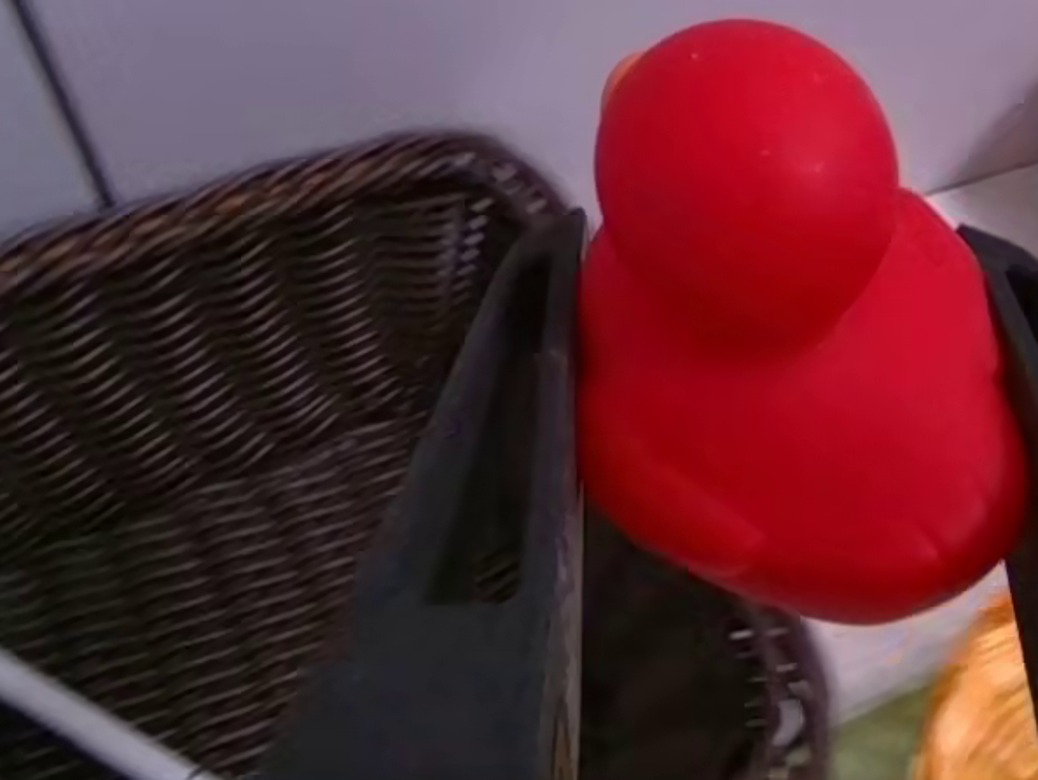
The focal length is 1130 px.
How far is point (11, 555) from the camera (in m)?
0.321
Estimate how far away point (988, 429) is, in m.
0.107
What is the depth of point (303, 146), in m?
0.299
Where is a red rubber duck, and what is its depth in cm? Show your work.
Pixel: (801, 445)
Edge pixels: (802, 34), (802, 611)
Size in the image = 611 - 34 = 577 px
Physical size ≈ 5.4 cm
Distance from the camera = focal length × physical size / size in the image = 1130 × 5.4 / 577 = 10.6 cm
